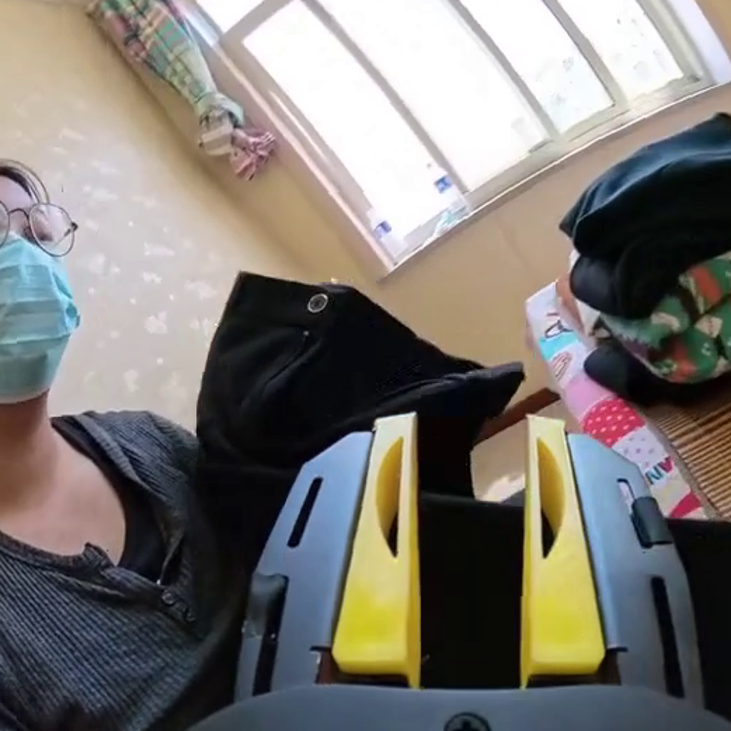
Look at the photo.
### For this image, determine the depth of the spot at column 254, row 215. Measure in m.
The spot at column 254, row 215 sits about 1.826 meters away.

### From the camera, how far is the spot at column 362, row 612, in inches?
The camera is 2.5 inches from the spot at column 362, row 612.

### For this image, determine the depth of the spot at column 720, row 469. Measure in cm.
31.6 centimeters, roughly.

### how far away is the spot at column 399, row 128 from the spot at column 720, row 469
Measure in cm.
Around 180.8 centimeters, point to point.

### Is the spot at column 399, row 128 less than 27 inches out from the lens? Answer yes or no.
No

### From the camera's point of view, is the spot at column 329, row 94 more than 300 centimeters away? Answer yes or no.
No

